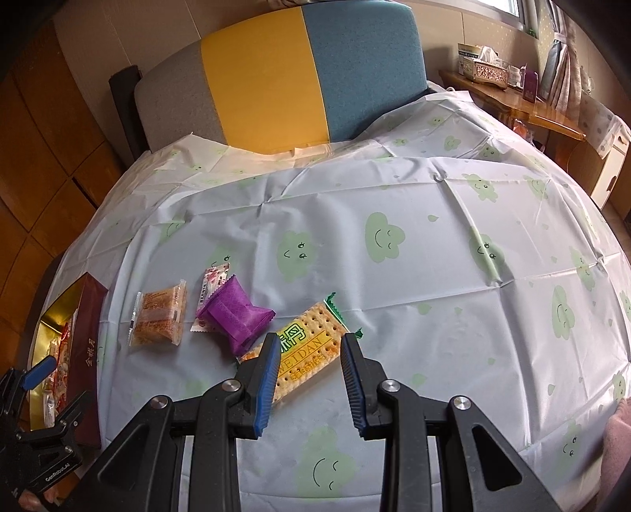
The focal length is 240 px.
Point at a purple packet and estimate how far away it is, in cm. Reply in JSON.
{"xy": [237, 317], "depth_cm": 20.6}
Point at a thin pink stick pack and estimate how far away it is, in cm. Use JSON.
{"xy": [213, 284], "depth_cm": 24.7}
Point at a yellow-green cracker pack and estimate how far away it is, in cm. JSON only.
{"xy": [304, 349], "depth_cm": 18.9}
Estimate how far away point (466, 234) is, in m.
0.234
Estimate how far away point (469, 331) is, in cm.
18.1
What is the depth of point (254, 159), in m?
0.718
